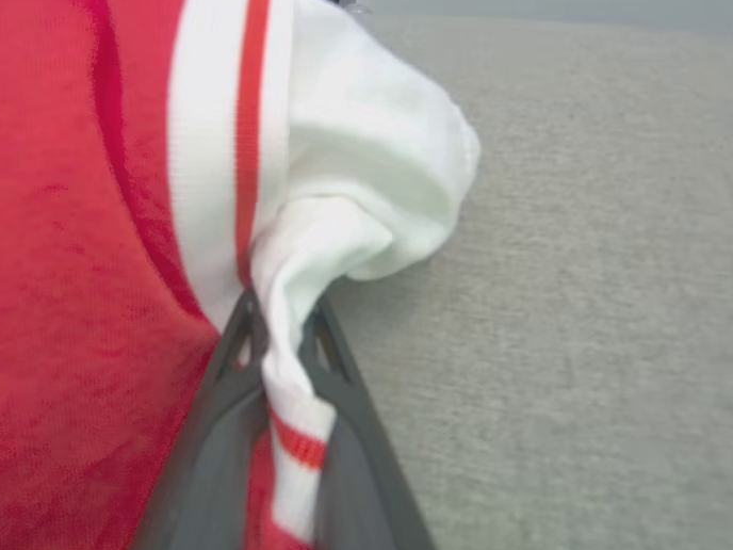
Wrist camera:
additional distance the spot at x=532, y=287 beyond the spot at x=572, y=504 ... 3.6 centimeters
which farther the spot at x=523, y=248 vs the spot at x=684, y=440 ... the spot at x=523, y=248
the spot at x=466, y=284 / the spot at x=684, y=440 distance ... 6.1 centimeters
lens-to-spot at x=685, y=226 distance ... 17.5 centimeters
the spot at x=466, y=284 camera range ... 15.1 centimeters
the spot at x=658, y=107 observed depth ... 22.3 centimeters
